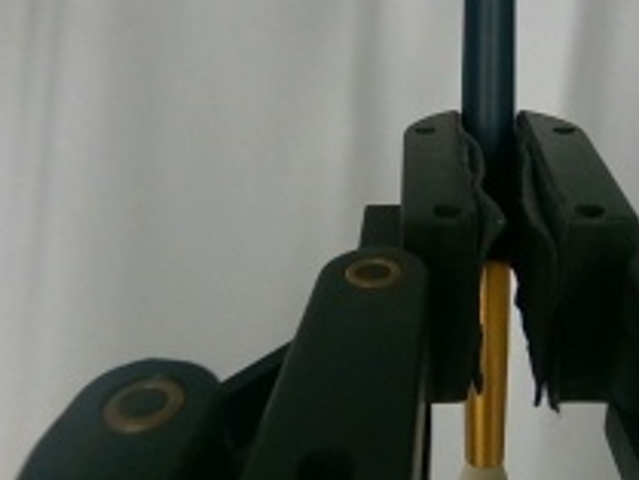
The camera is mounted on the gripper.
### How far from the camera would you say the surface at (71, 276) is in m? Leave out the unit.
0.180

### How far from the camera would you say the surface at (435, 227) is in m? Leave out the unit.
0.068

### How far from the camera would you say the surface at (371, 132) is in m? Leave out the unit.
0.163

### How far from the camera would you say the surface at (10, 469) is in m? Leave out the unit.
0.190

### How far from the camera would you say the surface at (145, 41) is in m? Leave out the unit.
0.168

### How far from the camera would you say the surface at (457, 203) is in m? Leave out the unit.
0.071

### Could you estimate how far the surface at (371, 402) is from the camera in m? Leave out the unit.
0.051

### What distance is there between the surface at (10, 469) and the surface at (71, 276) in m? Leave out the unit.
0.053

